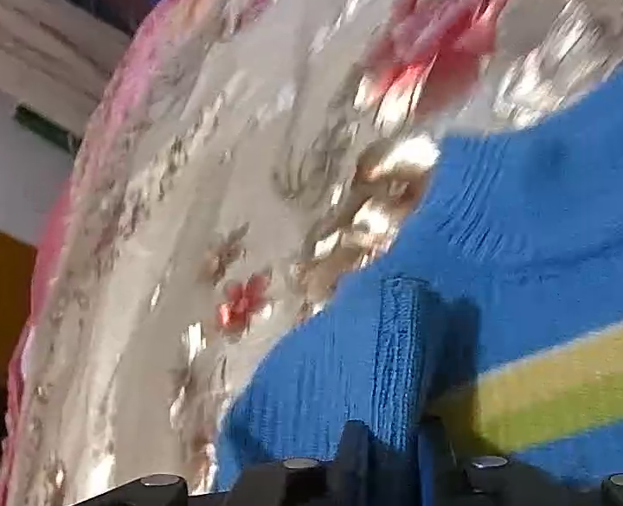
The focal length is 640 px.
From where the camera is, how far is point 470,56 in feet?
0.797

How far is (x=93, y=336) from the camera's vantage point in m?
0.538

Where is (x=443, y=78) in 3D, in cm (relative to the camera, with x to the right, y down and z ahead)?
(5.2, -7.2, 25.3)

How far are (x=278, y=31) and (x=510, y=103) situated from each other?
276 mm

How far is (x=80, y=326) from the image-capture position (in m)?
0.592

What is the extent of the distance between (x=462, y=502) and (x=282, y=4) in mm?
445

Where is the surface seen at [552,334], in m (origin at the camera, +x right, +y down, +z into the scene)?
(0.057, 0.019, 0.145)

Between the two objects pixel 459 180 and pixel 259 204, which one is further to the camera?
pixel 259 204

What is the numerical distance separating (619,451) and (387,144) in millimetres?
176

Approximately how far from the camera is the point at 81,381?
51.9 centimetres

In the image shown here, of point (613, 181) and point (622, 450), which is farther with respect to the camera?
point (613, 181)

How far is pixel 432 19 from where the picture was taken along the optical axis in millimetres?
279

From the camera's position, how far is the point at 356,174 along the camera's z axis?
0.909 ft

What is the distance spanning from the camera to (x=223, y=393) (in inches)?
11.07

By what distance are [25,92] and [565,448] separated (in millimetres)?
2286

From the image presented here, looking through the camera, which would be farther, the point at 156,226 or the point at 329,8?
the point at 156,226

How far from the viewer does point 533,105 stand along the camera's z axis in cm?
20.1

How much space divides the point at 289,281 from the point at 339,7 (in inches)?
7.39

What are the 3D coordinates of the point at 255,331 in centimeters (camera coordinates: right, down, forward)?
(-2.5, 3.5, 28.6)

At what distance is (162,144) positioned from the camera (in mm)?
545

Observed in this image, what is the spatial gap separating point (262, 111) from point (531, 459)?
1.017 ft

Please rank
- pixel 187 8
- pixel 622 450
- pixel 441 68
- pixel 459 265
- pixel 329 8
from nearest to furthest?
pixel 622 450 < pixel 459 265 < pixel 441 68 < pixel 329 8 < pixel 187 8

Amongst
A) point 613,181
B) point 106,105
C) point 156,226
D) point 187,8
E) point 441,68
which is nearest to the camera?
point 613,181
